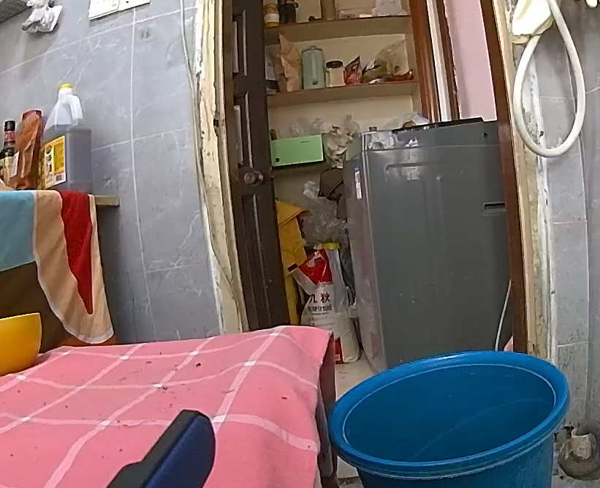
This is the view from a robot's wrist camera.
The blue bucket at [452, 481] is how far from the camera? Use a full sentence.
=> The blue bucket at [452, 481] has a depth from the camera of 33.2 centimeters.
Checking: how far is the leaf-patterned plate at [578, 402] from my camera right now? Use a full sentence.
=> I can't tell, because I don't see any leaf-patterned plate.
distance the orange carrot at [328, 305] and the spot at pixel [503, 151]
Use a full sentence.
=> There isn't an orange carrot in this view.
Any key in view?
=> No
